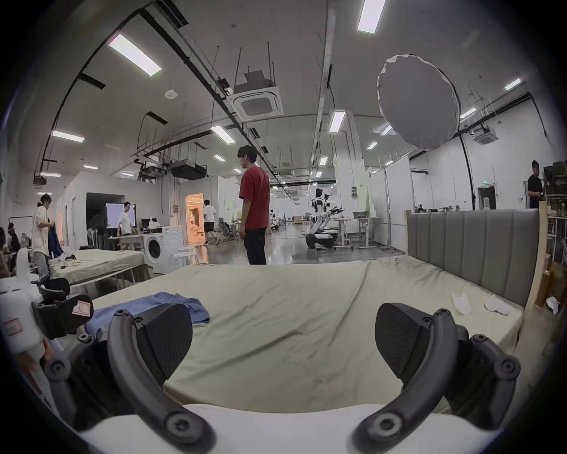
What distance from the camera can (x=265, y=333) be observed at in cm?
46.6

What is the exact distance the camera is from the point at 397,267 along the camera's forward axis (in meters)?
0.939

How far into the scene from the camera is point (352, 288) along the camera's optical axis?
744 mm

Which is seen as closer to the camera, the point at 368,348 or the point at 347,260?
the point at 368,348

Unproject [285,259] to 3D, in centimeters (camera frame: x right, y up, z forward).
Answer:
(3.5, -69.2, 358.9)

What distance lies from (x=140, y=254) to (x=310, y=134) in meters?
8.290

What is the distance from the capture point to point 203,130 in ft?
19.905

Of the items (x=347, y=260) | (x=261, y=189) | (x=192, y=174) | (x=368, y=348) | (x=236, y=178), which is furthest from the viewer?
(x=236, y=178)

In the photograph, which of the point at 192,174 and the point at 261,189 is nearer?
the point at 261,189

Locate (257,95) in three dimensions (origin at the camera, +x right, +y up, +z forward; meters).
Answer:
(-0.500, 2.581, 2.610)

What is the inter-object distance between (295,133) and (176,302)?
846.6cm

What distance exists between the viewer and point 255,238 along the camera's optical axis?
5.734ft

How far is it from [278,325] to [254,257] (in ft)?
4.233

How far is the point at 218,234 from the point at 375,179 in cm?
620.5

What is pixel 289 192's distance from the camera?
8.245m

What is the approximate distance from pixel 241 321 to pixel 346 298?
448 mm

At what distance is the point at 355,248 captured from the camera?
12.683 ft

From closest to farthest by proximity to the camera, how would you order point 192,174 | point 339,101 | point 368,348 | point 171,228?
point 368,348 < point 171,228 < point 339,101 < point 192,174

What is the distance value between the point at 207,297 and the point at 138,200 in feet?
25.229

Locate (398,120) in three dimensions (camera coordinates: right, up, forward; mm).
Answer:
(1042, 968, 1078)

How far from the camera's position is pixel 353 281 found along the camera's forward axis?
0.834 metres

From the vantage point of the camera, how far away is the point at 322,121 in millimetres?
6483

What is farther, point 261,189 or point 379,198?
point 379,198
